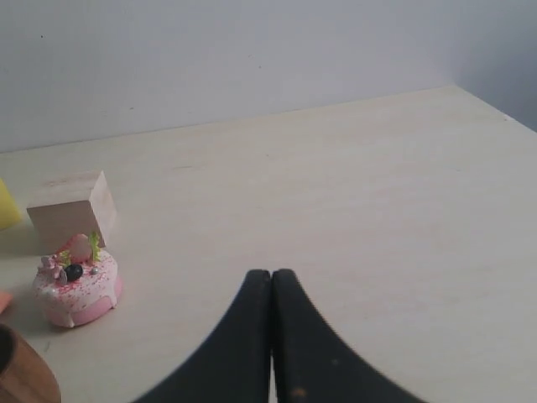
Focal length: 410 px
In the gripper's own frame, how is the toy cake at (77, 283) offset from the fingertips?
5.9 in left, 4.6 in down, 7.2 in forward
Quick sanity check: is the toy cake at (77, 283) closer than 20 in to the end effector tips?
Yes
